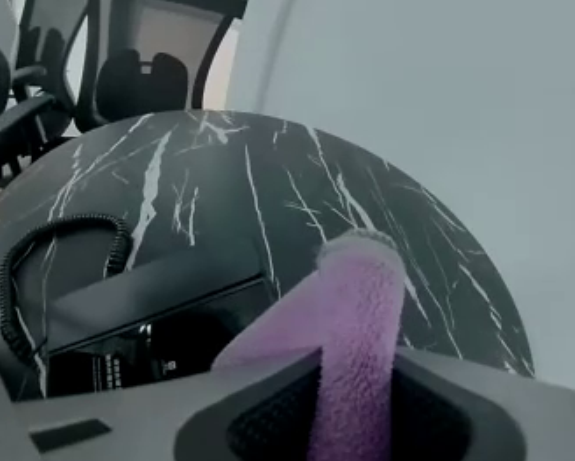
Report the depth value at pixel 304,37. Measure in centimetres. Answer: 69.4 centimetres or so.
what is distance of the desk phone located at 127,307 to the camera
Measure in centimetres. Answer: It's roughly 18.8 centimetres from the lens.
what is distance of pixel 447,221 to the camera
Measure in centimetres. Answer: Estimated at 47.4 centimetres.
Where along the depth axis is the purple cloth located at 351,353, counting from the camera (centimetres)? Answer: I'd say 8.6 centimetres.
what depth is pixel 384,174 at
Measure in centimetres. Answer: Roughly 54.6 centimetres from the viewpoint.
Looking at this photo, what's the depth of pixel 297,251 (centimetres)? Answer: 34.0 centimetres from the camera.
